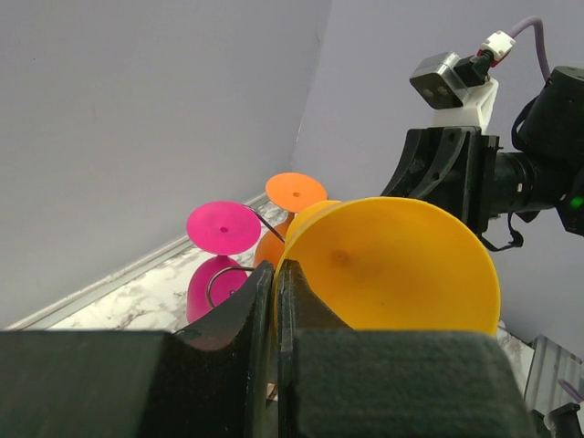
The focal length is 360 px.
Operator: Say the depth of pixel (191, 286). Use a full sentence.
Robot: Pixel (191, 286) is at a depth of 42.6 cm.
Operator: How far is pixel (523, 134) located from pixel (249, 185)? Use a full sentence.
Robot: The straight-line distance between pixel (523, 134) and pixel (249, 185) is 69.7 cm.
Operator: Tell me the distance from the viewpoint to pixel (249, 185). Use a full sentence.
Robot: Pixel (249, 185) sits 92.7 cm from the camera.
Operator: Tell me the distance between pixel (28, 21) and pixel (191, 286). Use a full sentence.
Robot: Going straight from pixel (28, 21) to pixel (191, 286) covers 34.3 cm.
Operator: Find the distance between pixel (123, 297) and pixel (345, 49). Use a full sentence.
Robot: Going straight from pixel (123, 297) to pixel (345, 49) covers 69.6 cm.
Operator: Say the depth of pixel (523, 134). Use a full sentence.
Robot: Pixel (523, 134) lies at roughly 30.5 cm from the camera.
Operator: How much greater is the camera distance to pixel (123, 297) than to pixel (28, 21)? Use a full sentence.
Robot: The depth gap between pixel (28, 21) and the farther pixel (123, 297) is 27.2 cm.
